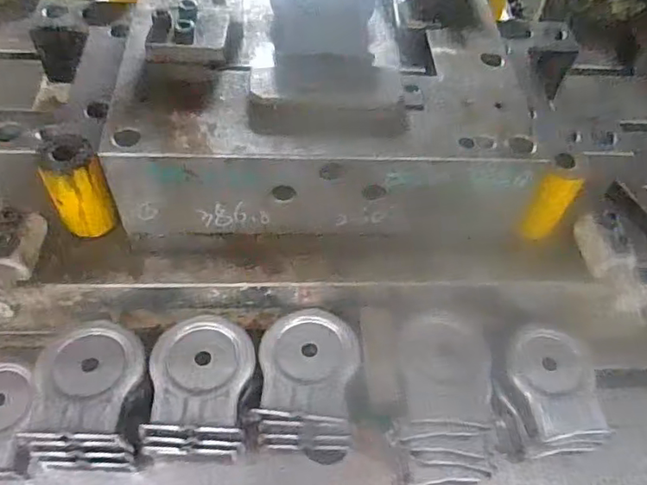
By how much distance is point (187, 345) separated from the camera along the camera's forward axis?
573 mm

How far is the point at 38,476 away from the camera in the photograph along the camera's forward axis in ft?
1.873

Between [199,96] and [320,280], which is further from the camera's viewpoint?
[320,280]

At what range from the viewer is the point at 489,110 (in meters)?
0.530

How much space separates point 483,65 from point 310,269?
0.887ft

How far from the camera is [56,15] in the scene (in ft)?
2.246

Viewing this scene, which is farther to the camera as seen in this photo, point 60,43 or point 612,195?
point 612,195

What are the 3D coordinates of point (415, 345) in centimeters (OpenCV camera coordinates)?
(9.7, 10.9, 59.9)

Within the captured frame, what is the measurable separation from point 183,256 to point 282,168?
149mm

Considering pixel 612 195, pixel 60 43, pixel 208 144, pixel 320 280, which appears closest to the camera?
pixel 208 144

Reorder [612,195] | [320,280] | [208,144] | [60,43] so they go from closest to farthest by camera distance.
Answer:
[208,144], [320,280], [60,43], [612,195]

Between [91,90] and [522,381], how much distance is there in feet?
1.844

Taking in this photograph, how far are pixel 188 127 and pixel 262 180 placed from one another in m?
0.078

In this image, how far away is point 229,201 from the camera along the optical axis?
0.520m

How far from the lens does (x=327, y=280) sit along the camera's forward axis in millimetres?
573

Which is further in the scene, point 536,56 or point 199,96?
point 536,56

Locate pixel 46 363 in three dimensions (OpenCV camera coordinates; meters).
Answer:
(-0.265, 0.116, 0.541)

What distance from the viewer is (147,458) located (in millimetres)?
577

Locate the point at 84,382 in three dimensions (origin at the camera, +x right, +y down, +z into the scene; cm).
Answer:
(-22.6, 13.3, 53.4)

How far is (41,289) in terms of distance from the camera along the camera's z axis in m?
0.562

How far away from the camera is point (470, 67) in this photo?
0.565 metres

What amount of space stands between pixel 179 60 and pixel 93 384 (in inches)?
12.48

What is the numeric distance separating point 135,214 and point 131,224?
0.015m
